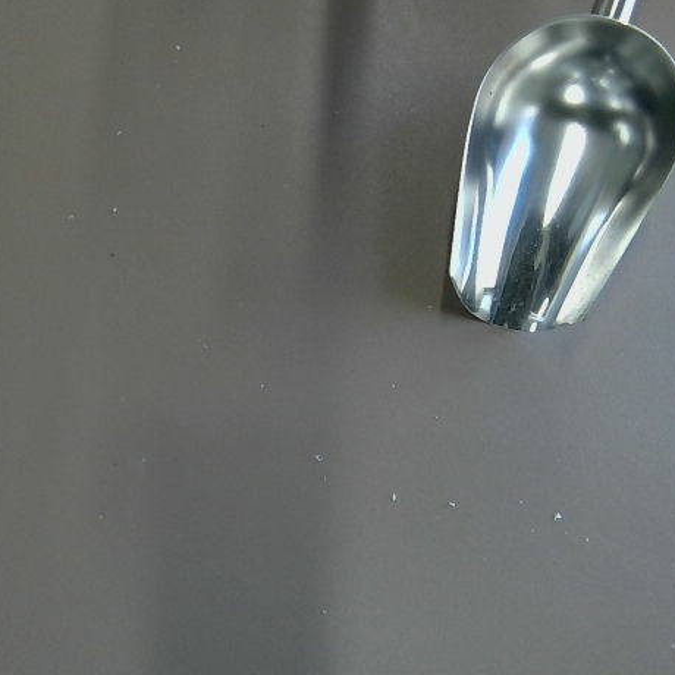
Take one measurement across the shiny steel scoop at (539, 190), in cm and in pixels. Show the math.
Actual size ≈ 14.8 cm
Edge pixels: (471, 313), (633, 25)
Size in the image = √((633 - 471)² + (313 - 25)²) = 330 px
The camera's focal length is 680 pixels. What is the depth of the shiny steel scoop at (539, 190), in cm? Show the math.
Depth = focal length · actual size / size in the image = 680 · 14.8 / 330 = 30.5 cm
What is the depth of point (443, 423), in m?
0.342
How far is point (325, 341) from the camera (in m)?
0.349
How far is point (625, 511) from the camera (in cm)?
33.3
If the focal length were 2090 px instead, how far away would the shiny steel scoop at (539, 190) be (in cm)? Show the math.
Depth = focal length · actual size / size in the image = 2090 · 14.8 / 330 = 93.7 cm
